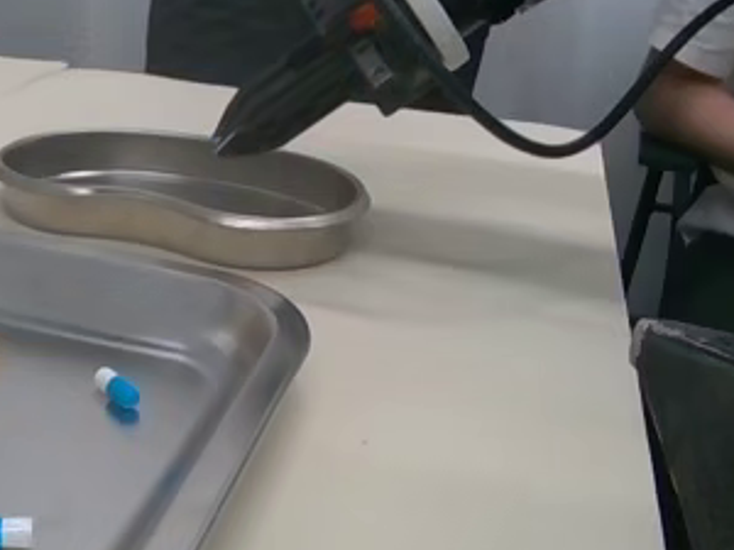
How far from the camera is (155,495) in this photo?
24.0cm

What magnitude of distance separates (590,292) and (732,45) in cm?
66.4

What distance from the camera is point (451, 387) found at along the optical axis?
0.322 meters

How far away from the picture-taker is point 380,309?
371mm

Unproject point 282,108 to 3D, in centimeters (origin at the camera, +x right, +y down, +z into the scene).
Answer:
(-3.5, -7.0, 40.6)

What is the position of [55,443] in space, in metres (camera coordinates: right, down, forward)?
(-0.087, 0.048, 0.263)

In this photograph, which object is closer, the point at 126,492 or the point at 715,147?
the point at 126,492

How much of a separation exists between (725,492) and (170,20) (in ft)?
2.830

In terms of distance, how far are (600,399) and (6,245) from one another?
0.693 ft

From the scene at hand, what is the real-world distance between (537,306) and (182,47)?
0.589 meters

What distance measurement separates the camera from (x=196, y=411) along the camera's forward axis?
0.927 feet

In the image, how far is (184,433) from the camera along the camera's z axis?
0.272 meters

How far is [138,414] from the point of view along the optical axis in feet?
0.923

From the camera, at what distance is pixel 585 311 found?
39.4 cm

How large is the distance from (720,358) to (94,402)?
228 millimetres

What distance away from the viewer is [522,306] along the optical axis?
0.391m

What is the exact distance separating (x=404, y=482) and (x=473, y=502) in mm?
19

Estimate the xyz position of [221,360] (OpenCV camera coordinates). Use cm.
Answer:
(-4.6, 2.7, 30.6)

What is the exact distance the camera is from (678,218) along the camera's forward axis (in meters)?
1.101
